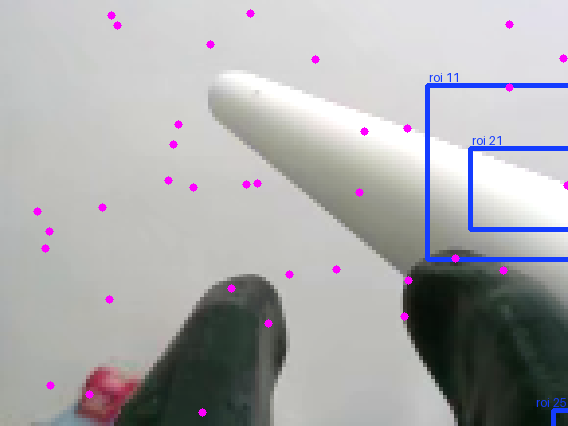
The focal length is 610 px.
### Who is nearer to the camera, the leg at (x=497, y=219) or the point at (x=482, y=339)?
The point at (x=482, y=339).

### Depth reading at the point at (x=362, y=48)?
84.6 centimeters.

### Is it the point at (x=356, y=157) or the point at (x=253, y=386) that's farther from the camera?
The point at (x=356, y=157).

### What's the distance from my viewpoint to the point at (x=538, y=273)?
9.4 centimeters.

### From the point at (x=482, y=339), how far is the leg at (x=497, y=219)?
3.6 centimeters.

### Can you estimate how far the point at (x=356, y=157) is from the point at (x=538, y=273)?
5.6 centimeters.

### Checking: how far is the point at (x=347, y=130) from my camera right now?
15.1 centimeters.

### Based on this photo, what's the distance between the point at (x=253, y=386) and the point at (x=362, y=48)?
82.4 centimeters.

